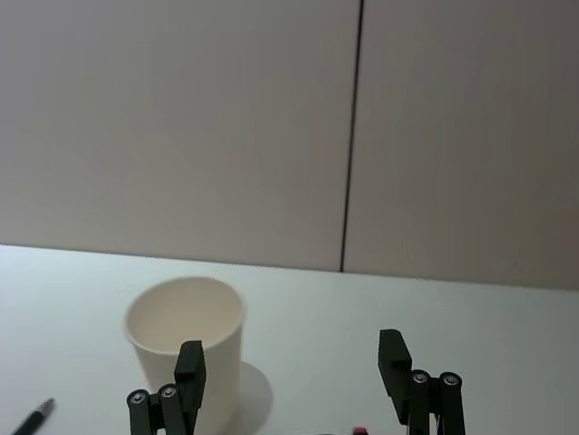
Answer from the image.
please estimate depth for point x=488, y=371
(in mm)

477mm

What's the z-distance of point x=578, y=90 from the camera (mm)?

429mm

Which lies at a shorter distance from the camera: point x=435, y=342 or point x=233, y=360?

point x=233, y=360

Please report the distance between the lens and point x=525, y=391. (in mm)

456mm

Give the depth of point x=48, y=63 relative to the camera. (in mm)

511mm

